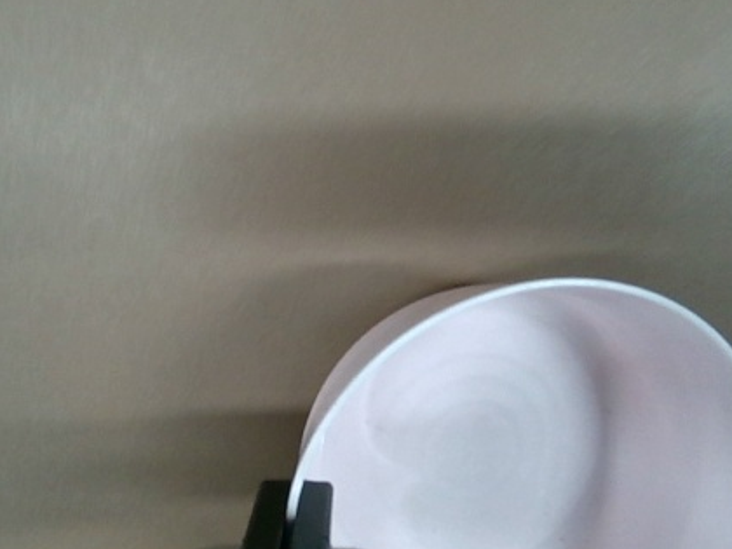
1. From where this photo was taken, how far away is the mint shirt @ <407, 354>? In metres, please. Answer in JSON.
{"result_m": null}
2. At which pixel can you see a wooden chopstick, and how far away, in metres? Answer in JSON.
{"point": null, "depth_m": null}
